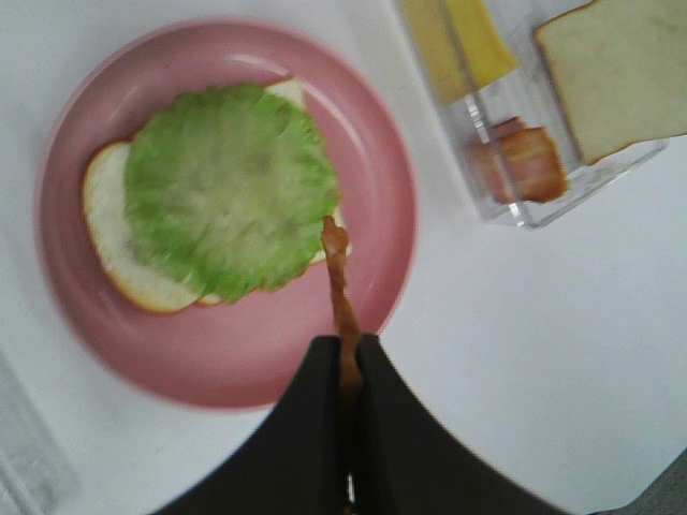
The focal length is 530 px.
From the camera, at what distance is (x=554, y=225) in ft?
1.315

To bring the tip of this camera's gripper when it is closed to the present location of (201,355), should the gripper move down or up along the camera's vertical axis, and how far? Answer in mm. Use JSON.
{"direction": "down", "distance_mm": 37}

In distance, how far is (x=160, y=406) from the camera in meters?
0.298

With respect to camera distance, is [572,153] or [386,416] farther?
[572,153]

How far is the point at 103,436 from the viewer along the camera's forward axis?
28.8 centimetres

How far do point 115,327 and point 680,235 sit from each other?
43.8 cm

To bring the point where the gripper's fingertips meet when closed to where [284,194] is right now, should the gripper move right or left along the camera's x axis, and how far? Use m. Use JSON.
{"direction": "left", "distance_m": 0.031}

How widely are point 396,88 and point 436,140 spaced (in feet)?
0.146

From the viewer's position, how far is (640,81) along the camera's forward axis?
34.6cm

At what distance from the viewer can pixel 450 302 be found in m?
0.367

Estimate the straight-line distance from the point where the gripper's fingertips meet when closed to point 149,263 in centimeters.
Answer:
17.8

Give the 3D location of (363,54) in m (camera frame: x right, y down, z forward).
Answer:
(0.014, -0.117, 0.347)

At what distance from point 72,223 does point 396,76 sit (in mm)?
217

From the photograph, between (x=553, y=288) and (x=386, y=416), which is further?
(x=553, y=288)

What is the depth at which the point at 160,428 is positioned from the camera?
0.298 meters

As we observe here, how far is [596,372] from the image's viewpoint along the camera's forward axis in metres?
0.411

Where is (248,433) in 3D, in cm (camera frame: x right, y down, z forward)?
(-5.5, 11.8, 31.5)

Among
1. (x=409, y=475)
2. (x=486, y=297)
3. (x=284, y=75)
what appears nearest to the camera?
(x=409, y=475)

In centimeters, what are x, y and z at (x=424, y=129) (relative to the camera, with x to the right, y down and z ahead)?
(5.7, -7.2, 36.3)

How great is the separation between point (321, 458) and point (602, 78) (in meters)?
0.369

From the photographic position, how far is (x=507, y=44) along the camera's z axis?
38.6cm

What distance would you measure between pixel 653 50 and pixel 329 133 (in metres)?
0.208

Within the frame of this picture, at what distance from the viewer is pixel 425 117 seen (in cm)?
36.3

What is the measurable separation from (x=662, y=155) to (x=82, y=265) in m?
0.442

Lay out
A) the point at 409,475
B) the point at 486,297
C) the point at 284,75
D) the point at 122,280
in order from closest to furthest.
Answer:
the point at 409,475 < the point at 122,280 < the point at 284,75 < the point at 486,297

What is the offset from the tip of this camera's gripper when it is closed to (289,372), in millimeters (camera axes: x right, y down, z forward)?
(-31, 50, 190)

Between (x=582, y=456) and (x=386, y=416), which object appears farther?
(x=582, y=456)
